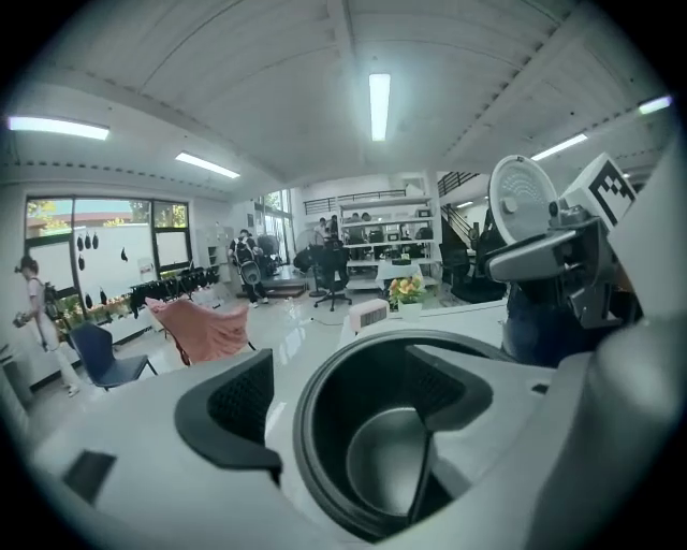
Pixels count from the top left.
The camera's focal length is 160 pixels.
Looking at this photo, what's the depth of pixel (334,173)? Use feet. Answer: ~11.1 feet
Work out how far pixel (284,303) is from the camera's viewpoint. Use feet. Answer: ~10.3 feet
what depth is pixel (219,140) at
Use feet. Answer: ~5.3 feet
